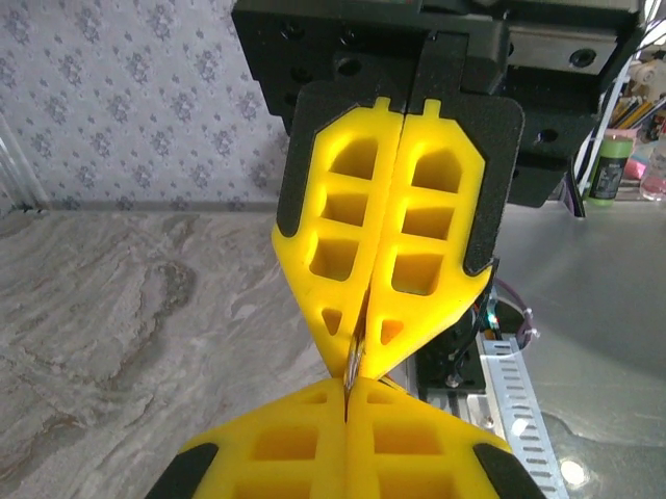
[request] Work out how far point (x=429, y=113) is from the camera's viewpoint.
[reply] That's 9.3 centimetres.
[request] Between point (x=559, y=458) and point (x=131, y=109), what's the distance?
[reply] Approximately 78.3 centimetres.
[request] distance from point (x=470, y=385) to point (x=238, y=355)?
[reply] approx 25.8 centimetres
[request] Is point (x=131, y=109) nearer the camera than point (x=470, y=385), or is it the reverse?
[reply] The closer one is point (x=470, y=385).
